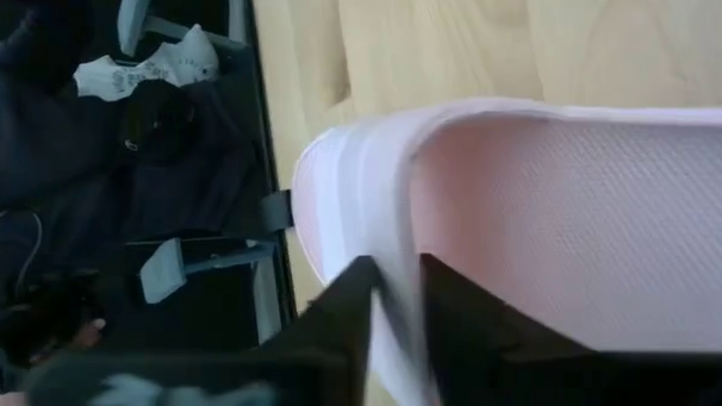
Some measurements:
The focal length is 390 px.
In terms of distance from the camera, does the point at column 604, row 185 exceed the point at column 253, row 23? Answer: no
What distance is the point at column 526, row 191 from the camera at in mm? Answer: 122
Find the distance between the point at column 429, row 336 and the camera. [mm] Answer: 92
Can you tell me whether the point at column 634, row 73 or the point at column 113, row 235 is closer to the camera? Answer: point at column 634, row 73
